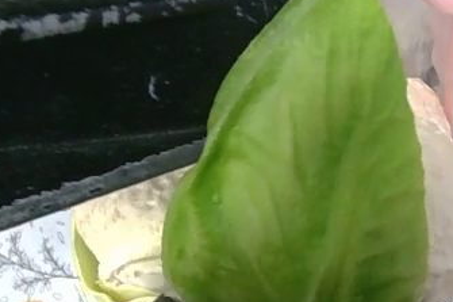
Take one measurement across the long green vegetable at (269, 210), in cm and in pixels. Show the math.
True span ≈ 4.4 cm
Edges: (184, 177), (426, 272)
Apparent span = √((426 - 184)² + (272 - 177)²) = 260 px
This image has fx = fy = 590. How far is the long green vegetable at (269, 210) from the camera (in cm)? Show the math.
Depth = focal length × true span / apparent span = 590 × 4.4 / 260 = 10.0 cm
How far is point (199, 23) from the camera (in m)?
0.082
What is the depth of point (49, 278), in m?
0.376
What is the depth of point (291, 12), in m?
0.083
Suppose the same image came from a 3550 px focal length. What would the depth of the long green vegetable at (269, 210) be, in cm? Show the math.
Depth = focal length × true span / apparent span = 3550 × 4.4 / 260 = 60.1 cm
